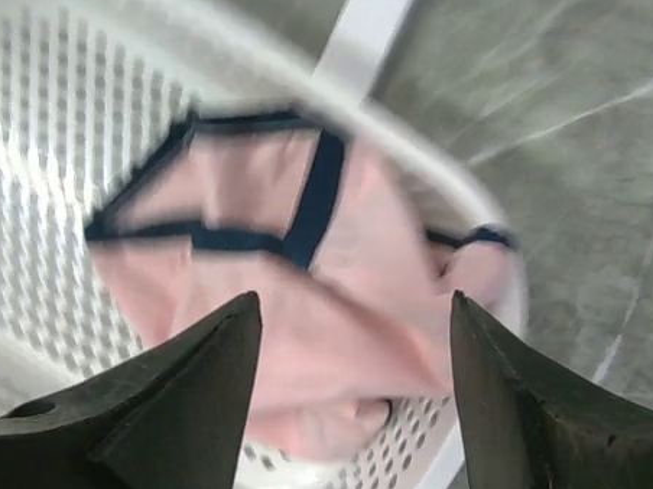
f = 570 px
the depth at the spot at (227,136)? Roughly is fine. That's 26 centimeters.
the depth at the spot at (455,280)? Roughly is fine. That's 23 centimeters.
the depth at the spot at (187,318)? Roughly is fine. That's 31 centimeters.
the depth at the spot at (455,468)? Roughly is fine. That's 24 centimeters.
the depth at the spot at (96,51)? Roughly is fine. That's 32 centimeters.
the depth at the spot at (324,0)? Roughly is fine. That's 31 centimeters.
